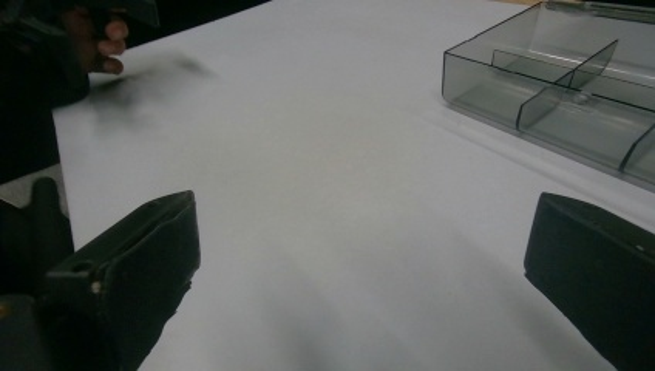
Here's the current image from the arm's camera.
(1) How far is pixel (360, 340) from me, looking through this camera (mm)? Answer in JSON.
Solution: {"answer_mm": 145}
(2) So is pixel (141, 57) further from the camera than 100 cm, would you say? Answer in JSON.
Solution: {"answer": false}
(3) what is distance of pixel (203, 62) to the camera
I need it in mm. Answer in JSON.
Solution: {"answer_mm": 414}
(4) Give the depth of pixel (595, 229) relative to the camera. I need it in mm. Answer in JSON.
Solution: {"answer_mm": 70}
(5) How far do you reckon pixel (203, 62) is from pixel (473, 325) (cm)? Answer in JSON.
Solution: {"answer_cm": 40.6}
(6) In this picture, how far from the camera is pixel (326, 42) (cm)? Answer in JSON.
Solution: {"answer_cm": 40.3}
